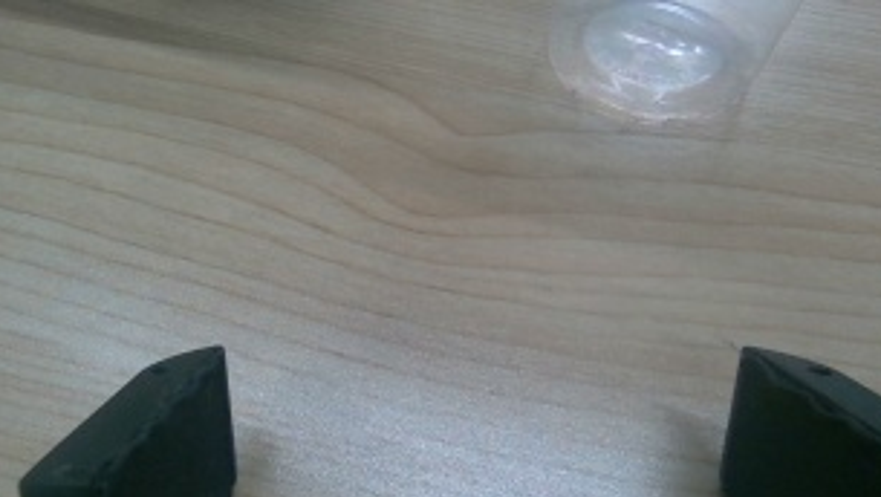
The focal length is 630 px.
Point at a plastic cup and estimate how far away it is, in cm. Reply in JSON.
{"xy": [665, 59], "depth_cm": 15.0}
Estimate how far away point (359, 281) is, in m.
0.12
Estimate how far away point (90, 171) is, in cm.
13.5
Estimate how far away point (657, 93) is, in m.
0.14
